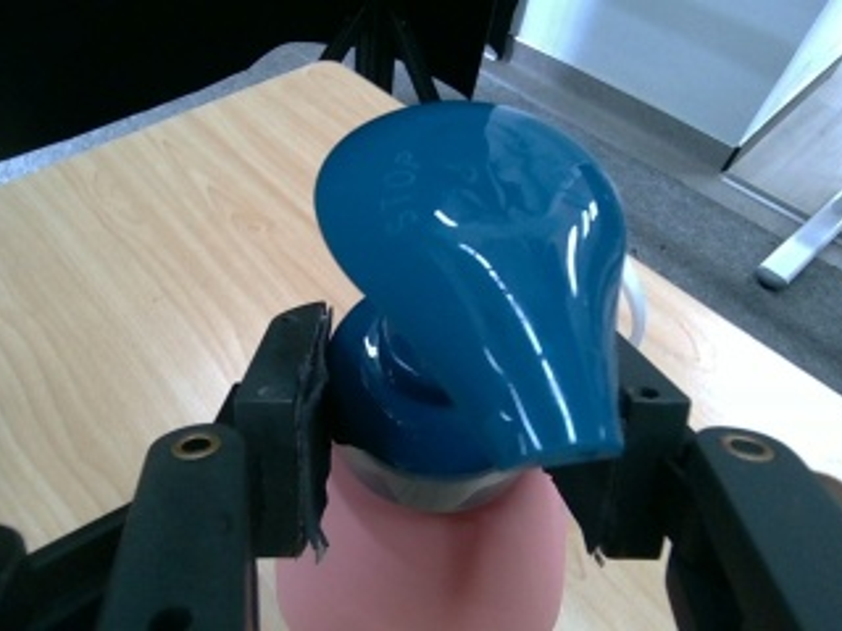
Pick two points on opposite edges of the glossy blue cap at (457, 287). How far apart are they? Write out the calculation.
Real span ≈ 2.9 cm
Endpoints: (367, 296), (619, 272)
Apparent span = sqrt((619 - 367)^2 + (296 - 272)^2) = 253 px
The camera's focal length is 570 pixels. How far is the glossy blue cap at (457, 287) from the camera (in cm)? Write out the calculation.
Depth = focal length * real span / apparent span = 570 * 2.9 / 253 = 6.5 cm
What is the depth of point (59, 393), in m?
0.338
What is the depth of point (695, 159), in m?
1.526
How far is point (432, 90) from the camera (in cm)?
143.9
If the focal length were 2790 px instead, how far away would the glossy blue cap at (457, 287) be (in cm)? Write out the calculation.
Depth = focal length * real span / apparent span = 2790 * 2.9 / 253 = 32.0 cm
